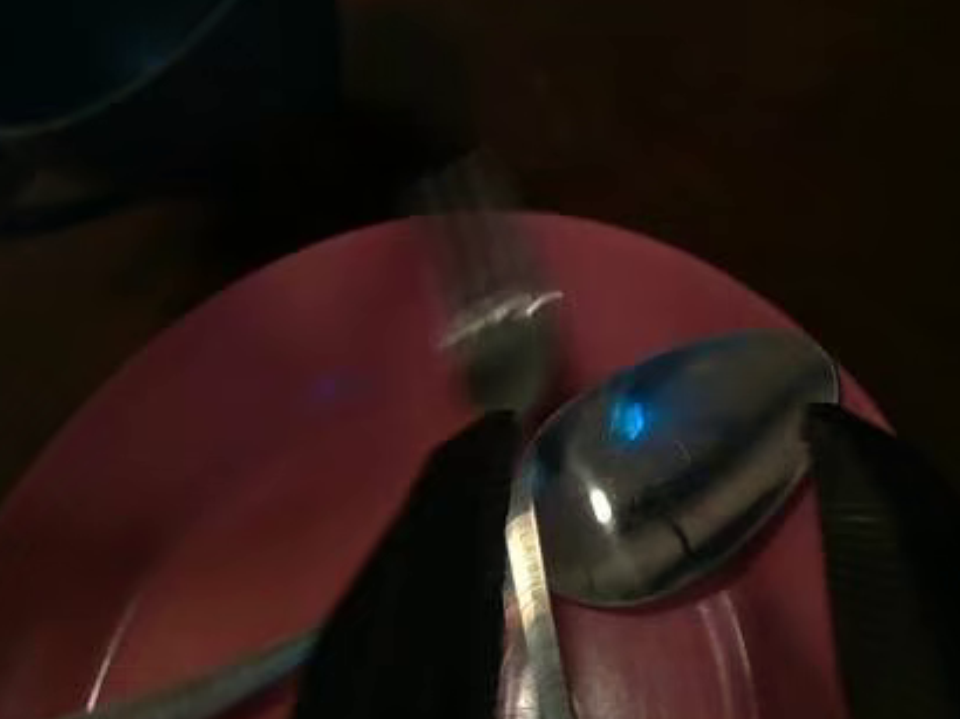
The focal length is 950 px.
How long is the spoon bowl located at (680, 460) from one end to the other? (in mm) 58 mm.
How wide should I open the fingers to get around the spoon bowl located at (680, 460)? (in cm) 3.8 cm.
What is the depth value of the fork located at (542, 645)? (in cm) 16.0 cm.
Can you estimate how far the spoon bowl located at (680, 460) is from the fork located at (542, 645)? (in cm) 3.9 cm.
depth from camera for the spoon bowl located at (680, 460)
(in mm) 162 mm.
